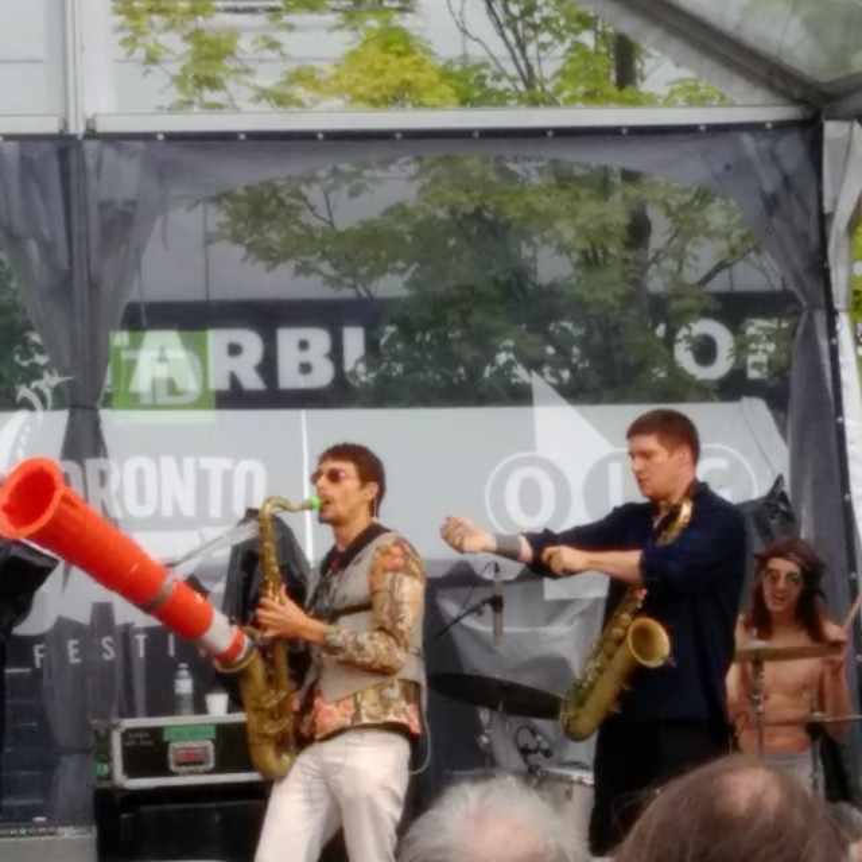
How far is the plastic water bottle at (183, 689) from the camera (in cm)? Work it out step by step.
Edge pixels: (182, 662), (184, 715)
True size ≈ 16.2 cm
Size in pixels = √((184 - 182)² + (715 - 662)²) = 53 px
Focal length ≈ 3590 px
Depth = focal length · true size / size in pixels = 3590 · 16.2 / 53 = 1097.3 cm
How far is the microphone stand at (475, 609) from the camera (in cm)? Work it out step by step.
Edge pixels: (432, 635), (503, 621)
True size ≈ 22.4 cm
Size in pixels = √((503 - 432)² + (635 - 621)²) = 72 px
Depth = focal length · true size / size in pixels = 3590 · 22.4 / 72 = 1116.9 cm
